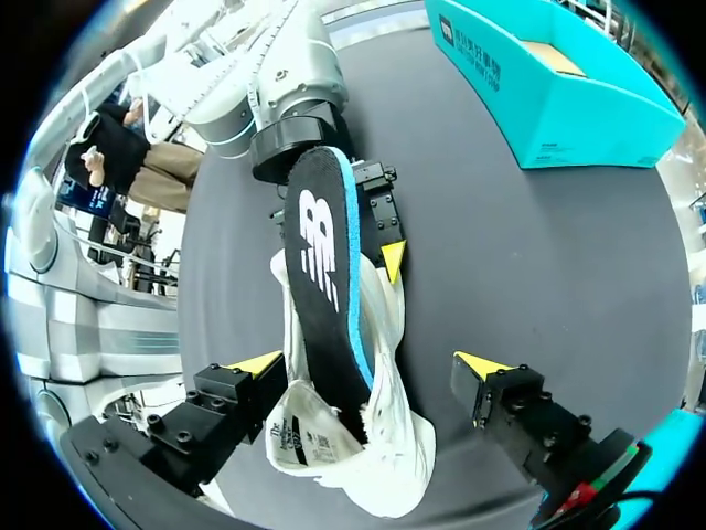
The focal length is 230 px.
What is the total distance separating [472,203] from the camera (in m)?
0.219

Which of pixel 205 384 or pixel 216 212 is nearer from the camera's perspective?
pixel 205 384

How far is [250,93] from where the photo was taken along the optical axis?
163 mm

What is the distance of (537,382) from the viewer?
62 millimetres

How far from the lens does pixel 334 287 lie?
107 millimetres

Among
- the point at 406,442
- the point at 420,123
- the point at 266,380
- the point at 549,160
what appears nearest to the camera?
the point at 266,380

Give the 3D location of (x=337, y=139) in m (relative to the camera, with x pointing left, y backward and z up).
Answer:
(0.028, -0.169, 0.110)

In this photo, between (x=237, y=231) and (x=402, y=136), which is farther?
(x=237, y=231)

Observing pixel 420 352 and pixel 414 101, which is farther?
pixel 414 101

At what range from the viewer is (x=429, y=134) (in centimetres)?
25.0

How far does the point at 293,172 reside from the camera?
0.378ft

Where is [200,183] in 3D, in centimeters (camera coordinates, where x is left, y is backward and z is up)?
(42.6, -43.4, 22.0)

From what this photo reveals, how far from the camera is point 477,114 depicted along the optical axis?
0.232m

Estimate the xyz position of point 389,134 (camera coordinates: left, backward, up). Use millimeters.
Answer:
(-26, -269, 182)

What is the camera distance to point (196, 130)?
0.199 metres

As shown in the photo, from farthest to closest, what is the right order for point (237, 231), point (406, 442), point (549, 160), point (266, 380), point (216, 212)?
point (216, 212), point (237, 231), point (549, 160), point (406, 442), point (266, 380)

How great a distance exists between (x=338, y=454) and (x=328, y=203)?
15.7 centimetres

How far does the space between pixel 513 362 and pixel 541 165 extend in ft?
0.703

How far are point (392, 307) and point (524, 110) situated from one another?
232 mm

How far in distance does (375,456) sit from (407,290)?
0.154 meters

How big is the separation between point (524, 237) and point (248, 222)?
37.5cm

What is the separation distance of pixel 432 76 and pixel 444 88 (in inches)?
1.70

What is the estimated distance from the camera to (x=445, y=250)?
22.2cm
